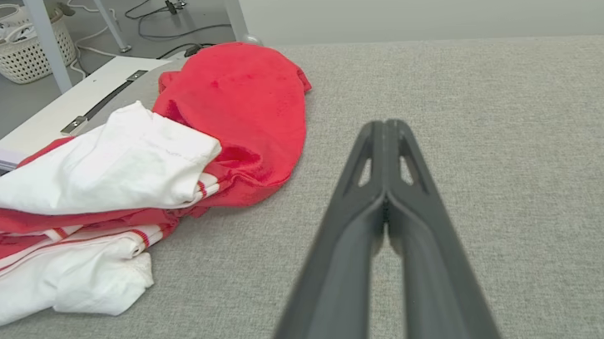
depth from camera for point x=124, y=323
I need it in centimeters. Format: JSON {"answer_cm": 26}
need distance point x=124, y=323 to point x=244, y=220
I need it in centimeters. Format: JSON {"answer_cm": 9}
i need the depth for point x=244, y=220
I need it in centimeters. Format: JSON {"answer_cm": 29}
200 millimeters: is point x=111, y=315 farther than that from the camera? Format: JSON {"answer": true}
